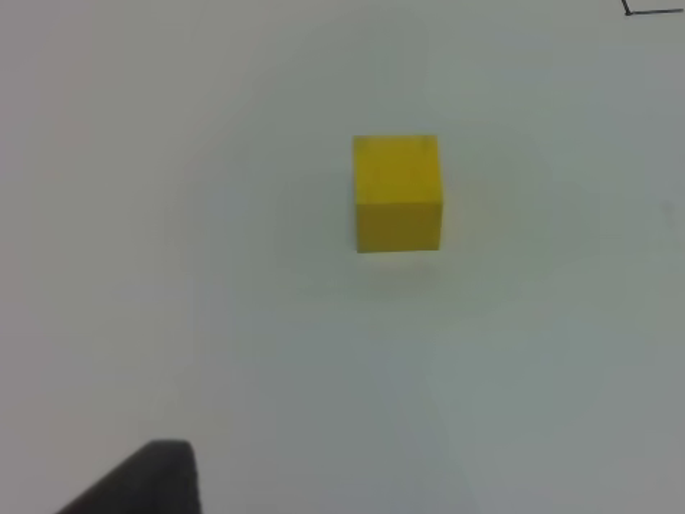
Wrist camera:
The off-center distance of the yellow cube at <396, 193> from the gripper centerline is 3.3 centimeters to the left.
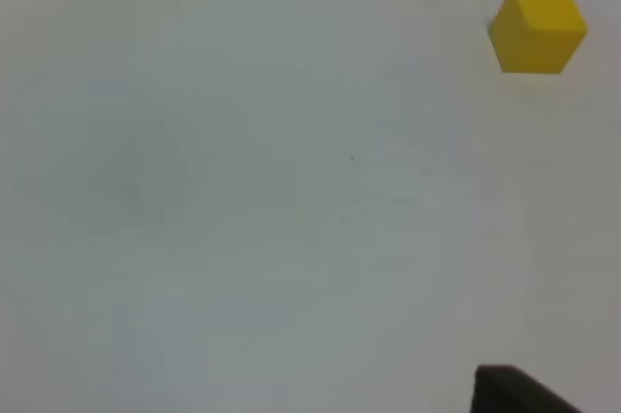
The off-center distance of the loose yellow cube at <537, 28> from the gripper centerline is 19.3 centimeters to the right.
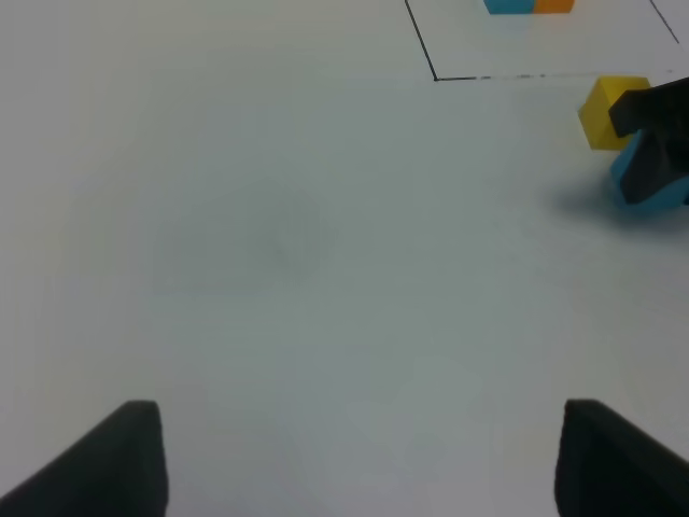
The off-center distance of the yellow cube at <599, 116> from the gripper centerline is 18.6 centimeters to the right.
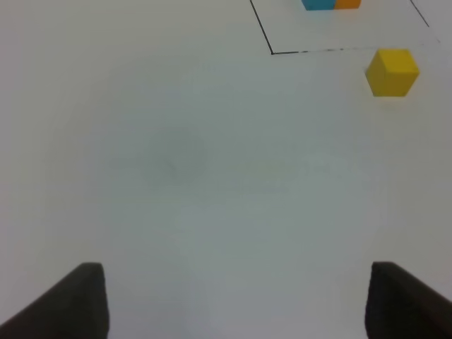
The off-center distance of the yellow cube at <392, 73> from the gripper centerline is 17.9 centimeters to the right.
